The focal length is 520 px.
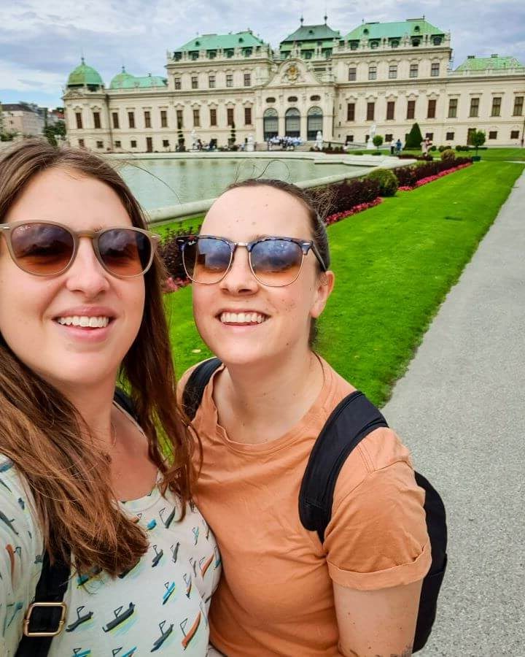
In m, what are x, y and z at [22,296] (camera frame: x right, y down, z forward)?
(-0.54, -0.07, 1.16)

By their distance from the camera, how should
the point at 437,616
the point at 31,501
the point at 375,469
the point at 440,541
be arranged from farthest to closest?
the point at 437,616, the point at 440,541, the point at 375,469, the point at 31,501

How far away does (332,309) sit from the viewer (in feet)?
21.6

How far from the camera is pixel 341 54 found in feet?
201

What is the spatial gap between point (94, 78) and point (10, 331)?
82.3m

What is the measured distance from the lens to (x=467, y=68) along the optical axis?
192 ft

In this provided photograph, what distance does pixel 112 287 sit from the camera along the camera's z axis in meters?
1.30

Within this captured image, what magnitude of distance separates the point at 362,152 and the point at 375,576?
149ft

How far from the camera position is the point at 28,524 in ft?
3.25

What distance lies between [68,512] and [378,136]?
5579 cm

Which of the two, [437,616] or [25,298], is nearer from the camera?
[25,298]

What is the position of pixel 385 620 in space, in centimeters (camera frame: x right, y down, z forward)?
(32, 76, 135)

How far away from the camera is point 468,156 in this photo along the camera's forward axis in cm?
3459

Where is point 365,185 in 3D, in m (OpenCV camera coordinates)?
(3.05, -4.24, 15.28)

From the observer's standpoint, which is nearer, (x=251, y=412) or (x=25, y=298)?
(x=25, y=298)

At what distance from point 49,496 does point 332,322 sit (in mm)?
5246

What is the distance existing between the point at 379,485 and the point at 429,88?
66.3 m

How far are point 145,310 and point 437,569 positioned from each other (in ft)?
3.77

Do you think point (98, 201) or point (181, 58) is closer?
point (98, 201)

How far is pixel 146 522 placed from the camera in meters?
1.37

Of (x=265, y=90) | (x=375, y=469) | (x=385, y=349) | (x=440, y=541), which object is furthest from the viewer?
(x=265, y=90)

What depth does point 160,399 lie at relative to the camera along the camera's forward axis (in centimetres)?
169

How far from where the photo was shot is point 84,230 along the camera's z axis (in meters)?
1.25
